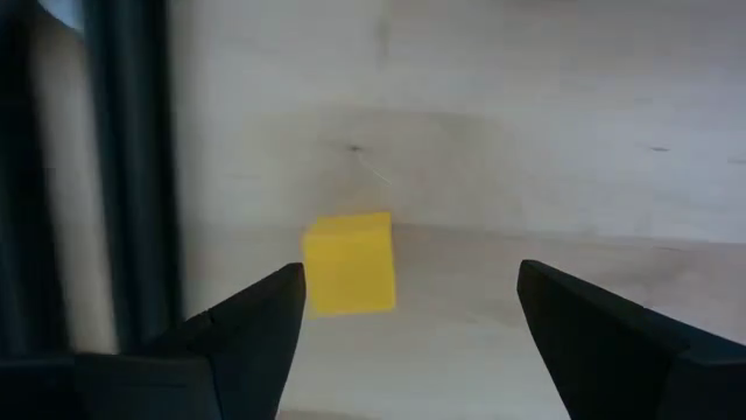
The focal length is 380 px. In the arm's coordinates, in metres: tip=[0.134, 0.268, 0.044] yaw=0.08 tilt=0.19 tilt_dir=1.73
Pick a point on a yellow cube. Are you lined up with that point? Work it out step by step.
Yellow cube: at (351, 275)
Where the gripper would land: (402, 237)
Offset right in the image ~ -0.020 m
Offset up in the image ~ -0.007 m
Image right, in the arm's axes = (cos(yaw), sin(yaw)) = (cos(0.08), sin(0.08)) = (0.997, 0.080)
Image up, in the arm's axes = (-sin(yaw), cos(yaw)) = (-0.080, 0.997)
Move = offset right * image right + offset up * image up = -0.020 * (0.997, 0.080) + (-0.007) * (-0.080, 0.997) = (-0.019, -0.009) m
New position = tip + move = (0.134, 0.268) + (-0.019, -0.009) = (0.115, 0.259) m
Length of the move = sqrt((-0.019)**2 + (-0.009)**2) = 0.021 m
Lined up (within 0.02 m)? 0.021 >= 0.02, so no
